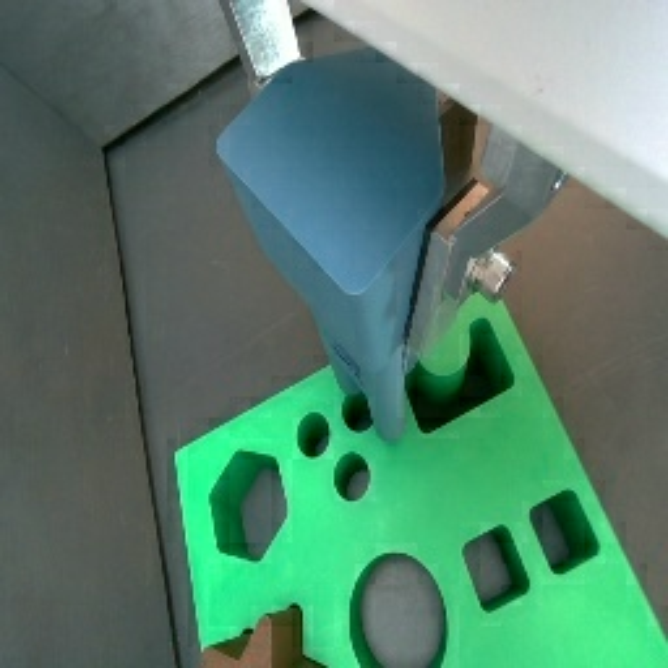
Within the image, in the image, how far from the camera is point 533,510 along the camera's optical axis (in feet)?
0.869

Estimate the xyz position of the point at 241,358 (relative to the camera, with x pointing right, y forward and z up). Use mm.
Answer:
(-72, 346, -14)

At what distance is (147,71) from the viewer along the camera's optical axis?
0.441m

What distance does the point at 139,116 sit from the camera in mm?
451

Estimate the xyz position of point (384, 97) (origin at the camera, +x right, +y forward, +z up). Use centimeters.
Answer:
(1.8, 12.7, 5.6)

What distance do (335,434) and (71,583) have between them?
18.8 centimetres

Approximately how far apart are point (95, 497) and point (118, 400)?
0.209 feet

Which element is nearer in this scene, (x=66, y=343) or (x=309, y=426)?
(x=309, y=426)

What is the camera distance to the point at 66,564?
268 mm

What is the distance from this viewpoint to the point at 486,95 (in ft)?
0.222

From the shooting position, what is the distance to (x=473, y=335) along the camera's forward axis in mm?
276

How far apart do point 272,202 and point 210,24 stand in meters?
0.403

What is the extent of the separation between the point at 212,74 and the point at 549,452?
1.430 ft

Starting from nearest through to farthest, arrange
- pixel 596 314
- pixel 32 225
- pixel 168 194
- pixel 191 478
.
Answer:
pixel 191 478
pixel 596 314
pixel 32 225
pixel 168 194

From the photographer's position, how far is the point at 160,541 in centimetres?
31.3

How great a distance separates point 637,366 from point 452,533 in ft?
0.551

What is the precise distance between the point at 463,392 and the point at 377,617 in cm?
12.9

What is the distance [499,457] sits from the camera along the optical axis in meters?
0.235

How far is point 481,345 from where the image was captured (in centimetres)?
28.5

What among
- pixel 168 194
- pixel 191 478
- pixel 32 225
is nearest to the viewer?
pixel 191 478

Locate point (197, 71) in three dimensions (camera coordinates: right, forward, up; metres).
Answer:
(-0.143, 0.448, 0.220)

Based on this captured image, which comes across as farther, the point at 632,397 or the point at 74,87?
the point at 74,87

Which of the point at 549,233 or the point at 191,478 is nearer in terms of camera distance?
the point at 191,478
